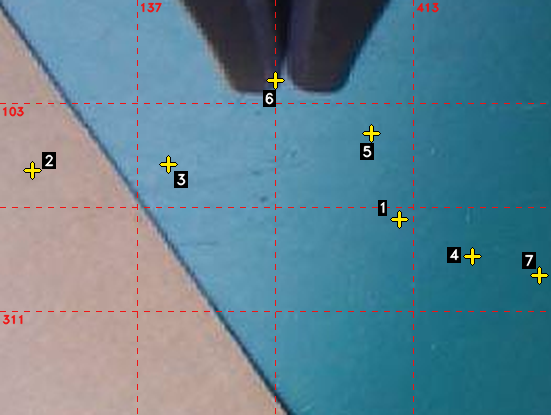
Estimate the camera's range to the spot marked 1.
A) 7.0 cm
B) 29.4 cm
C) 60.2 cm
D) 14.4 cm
B)
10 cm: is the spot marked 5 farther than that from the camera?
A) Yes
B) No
A)
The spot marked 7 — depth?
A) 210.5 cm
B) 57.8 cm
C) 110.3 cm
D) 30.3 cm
D)
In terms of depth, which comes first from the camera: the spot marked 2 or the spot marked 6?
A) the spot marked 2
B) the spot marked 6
B)
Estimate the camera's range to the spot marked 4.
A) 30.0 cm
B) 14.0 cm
A)
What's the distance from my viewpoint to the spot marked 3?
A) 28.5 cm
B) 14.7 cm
A)
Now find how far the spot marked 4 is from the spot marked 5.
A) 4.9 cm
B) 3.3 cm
A)
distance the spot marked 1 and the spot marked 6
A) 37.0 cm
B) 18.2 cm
B)
